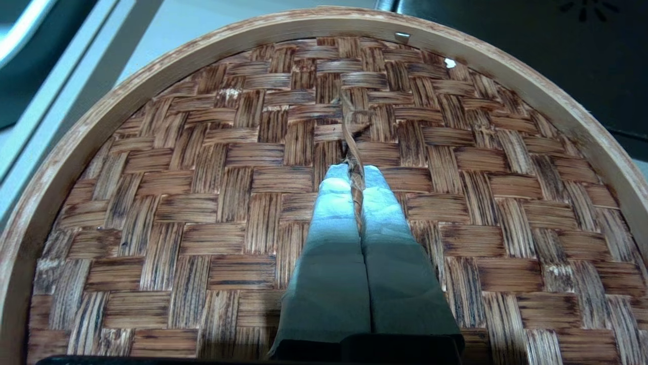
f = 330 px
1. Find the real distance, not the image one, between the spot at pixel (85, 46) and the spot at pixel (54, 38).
2.4 cm
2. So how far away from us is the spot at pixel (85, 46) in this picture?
29.7 cm
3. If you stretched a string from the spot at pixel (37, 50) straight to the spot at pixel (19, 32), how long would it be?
1.6 cm
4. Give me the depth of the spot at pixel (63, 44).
29.7 cm
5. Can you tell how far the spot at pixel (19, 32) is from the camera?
26.9 cm
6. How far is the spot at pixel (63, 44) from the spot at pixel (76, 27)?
2.2 cm
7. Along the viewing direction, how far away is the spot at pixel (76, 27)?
30.4 cm
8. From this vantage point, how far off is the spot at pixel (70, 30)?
30.1 cm
